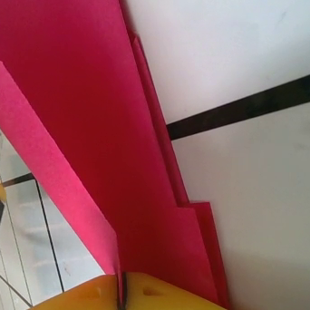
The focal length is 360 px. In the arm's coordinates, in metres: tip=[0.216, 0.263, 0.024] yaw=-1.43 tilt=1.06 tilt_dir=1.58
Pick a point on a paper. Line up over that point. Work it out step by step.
Paper: pixel (88, 122)
Spot straight below the gripper: (167, 275)
Error right in the image ≈ -0.021 m
Error up in the image ≈ 0.041 m
Image right, in the arm's axes = (cos(yaw), sin(yaw)) = (cos(-1.43), sin(-1.43)) = (0.140, -0.990)
Image up, in the arm's axes = (-sin(yaw), cos(yaw)) = (0.990, 0.140)
Move = error right × image right + error up × image up = -0.021 × (0.140, -0.990) + 0.041 × (0.990, 0.140) = (0.038, 0.027) m
Goal = tip + move = (0.216, 0.263) + (0.038, 0.027) = (0.254, 0.290) m
Distance to move = √(0.038² + 0.027²) = 0.047 m
Lined up before moving (within 0.02 m)? 0.047 ≥ 0.02, so no
